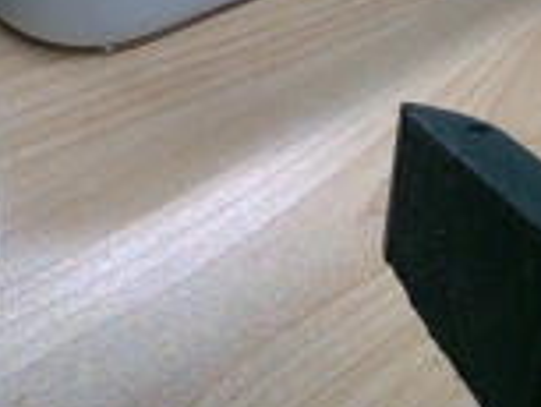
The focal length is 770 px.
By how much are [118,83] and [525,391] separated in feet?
0.407

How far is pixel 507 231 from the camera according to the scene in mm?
84

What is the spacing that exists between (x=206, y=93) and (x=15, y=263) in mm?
67

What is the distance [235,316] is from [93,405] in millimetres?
33

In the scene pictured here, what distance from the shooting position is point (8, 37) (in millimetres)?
179

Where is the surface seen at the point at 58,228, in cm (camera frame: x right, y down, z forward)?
(-4.3, 0.5, 15.2)

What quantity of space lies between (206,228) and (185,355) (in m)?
0.030

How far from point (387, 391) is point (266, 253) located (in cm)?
3.4

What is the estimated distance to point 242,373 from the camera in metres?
0.146

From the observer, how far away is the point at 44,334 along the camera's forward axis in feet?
0.452

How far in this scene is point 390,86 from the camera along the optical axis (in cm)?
20.8

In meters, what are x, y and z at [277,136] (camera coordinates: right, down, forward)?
(0.001, -0.016, 0.186)

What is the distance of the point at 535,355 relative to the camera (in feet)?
0.266

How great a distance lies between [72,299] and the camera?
14.4cm

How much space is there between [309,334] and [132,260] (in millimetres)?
37

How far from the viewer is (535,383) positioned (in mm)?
82

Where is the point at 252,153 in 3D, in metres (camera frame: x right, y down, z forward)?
(-0.005, -0.012, 0.180)

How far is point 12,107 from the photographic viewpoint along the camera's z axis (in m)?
0.167
